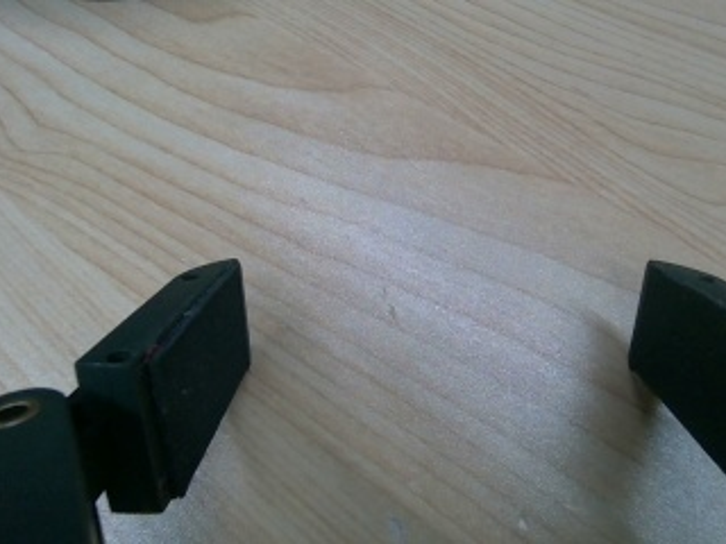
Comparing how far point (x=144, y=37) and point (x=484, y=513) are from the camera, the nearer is point (x=484, y=513).
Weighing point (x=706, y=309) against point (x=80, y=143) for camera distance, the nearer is point (x=706, y=309).
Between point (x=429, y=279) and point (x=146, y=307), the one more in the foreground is point (x=146, y=307).
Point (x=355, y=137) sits thirteen centimetres from the camera.
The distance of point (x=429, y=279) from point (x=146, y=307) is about six centimetres.
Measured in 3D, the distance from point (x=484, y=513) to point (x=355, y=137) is nine centimetres.
